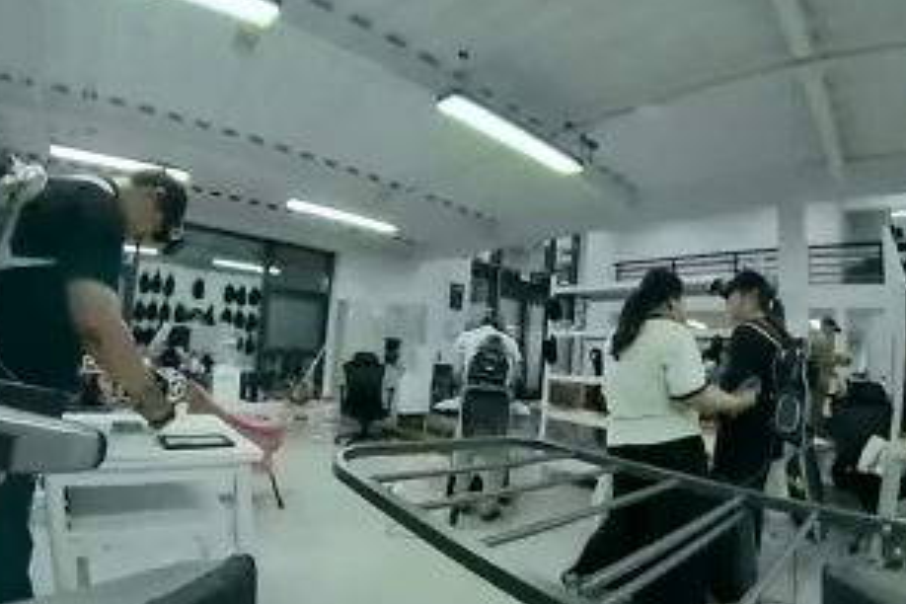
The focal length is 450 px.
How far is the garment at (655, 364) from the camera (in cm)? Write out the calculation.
True size ≈ 47.2 cm
Opposite edges: (655, 321), (655, 442)
Size in the image = 442 - 321 = 121 px
Distance from the camera = focal length * true size / size in the image = 450 * 47.2 / 121 = 175.5 cm
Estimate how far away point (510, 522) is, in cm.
302.3
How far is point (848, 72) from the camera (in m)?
2.070
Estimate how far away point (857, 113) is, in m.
2.448
